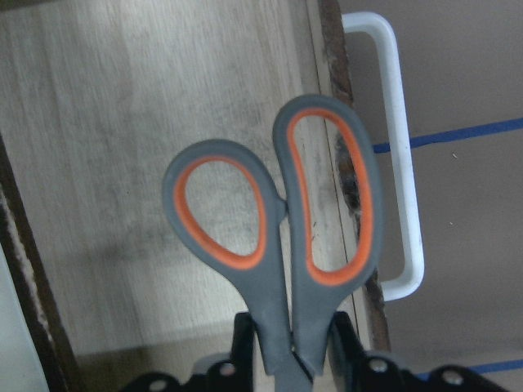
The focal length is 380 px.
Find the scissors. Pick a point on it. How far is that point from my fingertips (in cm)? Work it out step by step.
Where the fingertips would meet: pixel (291, 335), depth ≈ 16.0 cm
Scissors: pixel (292, 355), depth ≈ 15.4 cm
Forward = object depth - fingertip depth = 15.4 - 16.0 = -0.6 cm
Right of the fingertips ≈ 0.0 cm
Down from the fingertips ≈ 0.6 cm
Straight-line distance = √(forward² + right² + down²) = √((-0.6)² + 0.0² + 0.6²) = 0.8 cm
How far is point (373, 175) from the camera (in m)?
0.148
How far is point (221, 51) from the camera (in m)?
0.240
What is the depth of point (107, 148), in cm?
24.9
